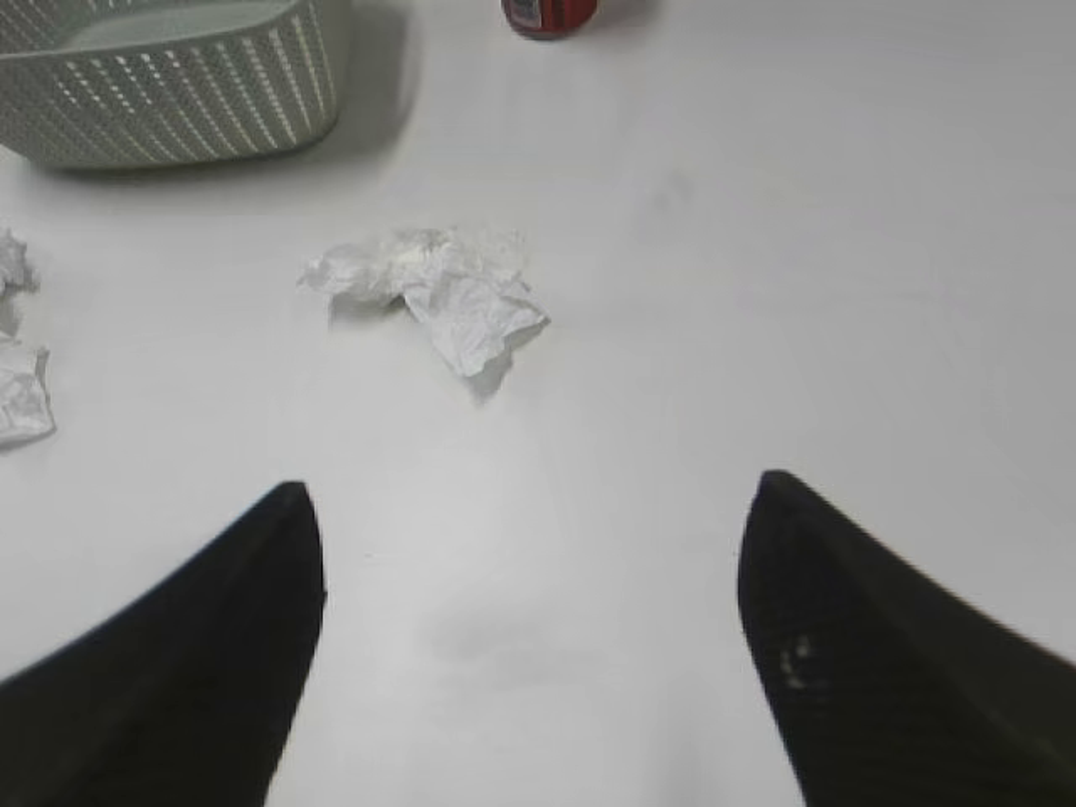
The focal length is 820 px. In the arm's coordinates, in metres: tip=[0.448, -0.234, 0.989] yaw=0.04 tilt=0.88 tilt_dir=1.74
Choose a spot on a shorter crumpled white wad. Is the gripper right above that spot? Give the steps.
Shorter crumpled white wad: pixel (434, 296)
Going straight down, the gripper lands at: (612, 678)
Gap right in the picture ≈ -0.071 m
Gap up in the picture ≈ 0.162 m
Picture right, in the arm's axes = (cos(yaw), sin(yaw)) = (cos(0.04), sin(0.04)) = (0.999, 0.040)
Picture up, in the arm's axes = (-sin(yaw), cos(yaw)) = (-0.040, 0.999)
Move = gap right × picture right + gap up × picture up = -0.071 × (0.999, 0.040) + 0.162 × (-0.040, 0.999) = (-0.077, 0.159) m
Goal = tip + move = (0.448, -0.234) + (-0.077, 0.159) = (0.371, -0.075) m
Length of the move = √((-0.077)² + 0.159²) = 0.177 m
Lined up (within 0.02 m)? 0.177 ≥ 0.02, so no
